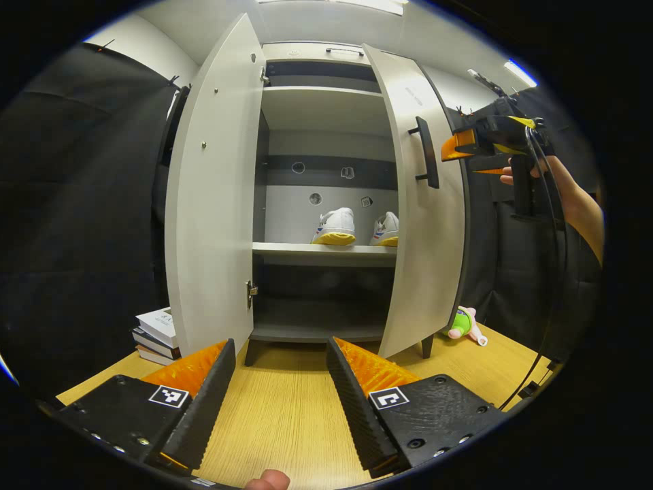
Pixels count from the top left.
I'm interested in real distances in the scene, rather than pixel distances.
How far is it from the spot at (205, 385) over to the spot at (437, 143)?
around 20.4 in
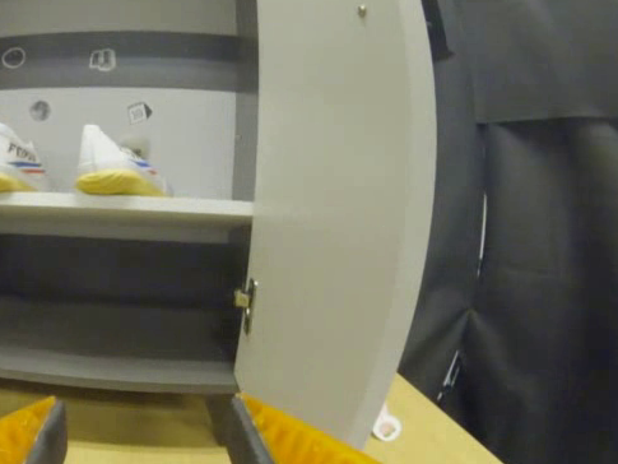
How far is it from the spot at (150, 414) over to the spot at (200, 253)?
around 11.1 in
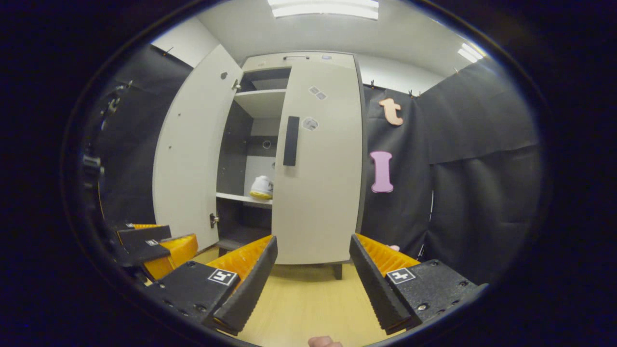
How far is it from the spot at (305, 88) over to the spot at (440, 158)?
around 41.4 in
